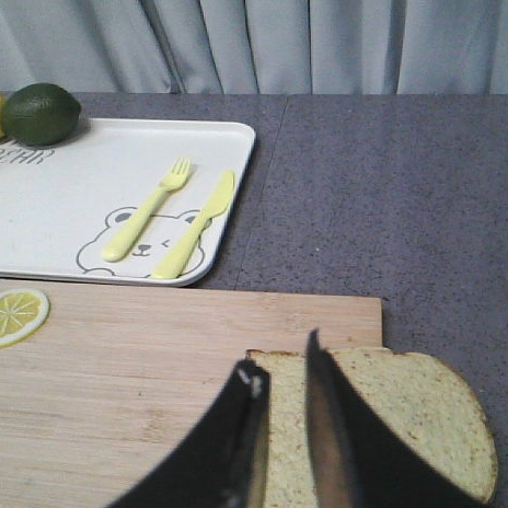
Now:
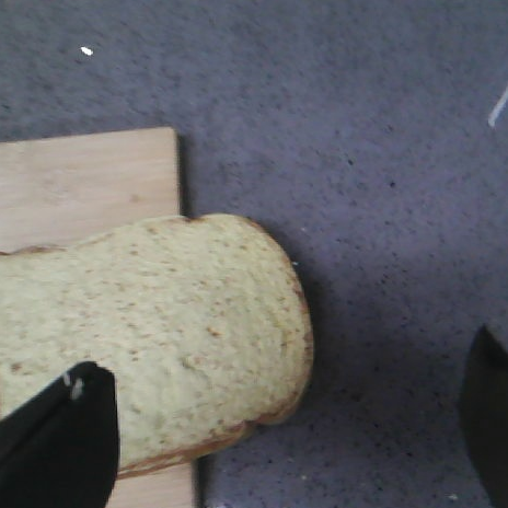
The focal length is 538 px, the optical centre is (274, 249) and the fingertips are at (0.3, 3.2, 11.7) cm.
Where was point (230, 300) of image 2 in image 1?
[427, 415]
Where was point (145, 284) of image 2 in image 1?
[361, 390]
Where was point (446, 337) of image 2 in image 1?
out of view
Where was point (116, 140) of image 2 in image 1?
[338, 301]
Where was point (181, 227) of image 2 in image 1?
[389, 356]
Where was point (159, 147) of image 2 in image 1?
[369, 309]
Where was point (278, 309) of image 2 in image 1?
[467, 430]
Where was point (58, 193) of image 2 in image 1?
[296, 327]
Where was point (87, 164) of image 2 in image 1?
[317, 312]
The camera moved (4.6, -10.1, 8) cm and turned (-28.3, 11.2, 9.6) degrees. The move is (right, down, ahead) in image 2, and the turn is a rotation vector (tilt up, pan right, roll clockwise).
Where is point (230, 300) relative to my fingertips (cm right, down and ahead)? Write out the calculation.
In image 1: (427, 415)
Lens distortion: small
Without the rotation = (427, 415) rotated by (28.3, -11.2, -9.6) degrees = (317, 124)
Disparity in y = 124 - 300 = -176 px
Pixels from centre = 124 - 249 = -125 px
Depth = (focal length × move down - pixels from centre × move ahead) / disparity = (538 × (-10.1) - (-125) × 8) / (-176) = (-5433.8 - (-1000)) / (-176) = -4433.8 / (-176) = 25.2 cm
Right of the camera = (x - centre x) × depth / focal length = (230 - 274) × 25.2 / 538 = -2.1 cm
Down from the camera = (y - centre y) × depth / focal length = (300 - 249) × 25.2 / 538 = 2.4 cm
Offset = (right, down, depth) - fingertips = (-2.1, 2.4, 25.2) - (0.3, 3.2, 11.7) = (-2.4, -0.8, 13.5) cm
Between the fingers? no
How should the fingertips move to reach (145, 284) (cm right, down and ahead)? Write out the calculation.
In image 1: (361, 390)
Lens distortion: small
Without the rotation = (361, 390) rotated by (28.3, -11.2, -9.6) degrees = (253, 112)
Disparity in y = 112 - 284 = -172 px
Pixels from centre = 112 - 249 = -137 px
Depth = (focal length × move down - pixels from centre × move ahead) / disparity = (538 × (-10.1) - (-137) × 8) / (-172) = (-5433.8 - (-1096)) / (-172) = -4337.8 / (-172) = 25.2 cm
Right of the camera = (x - centre x) × depth / focal length = (145 - 274) × 25.2 / 538 = -6.0 cm
Down from the camera = (y - centre y) × depth / focal length = (284 - 249) × 25.2 / 538 = 1.6 cm
Offset = (right, down, depth) - fingertips = (-6.0, 1.6, 25.2) - (0.3, 3.2, 11.7) = (-6.3, -1.6, 13.5) cm
Between the fingers? no
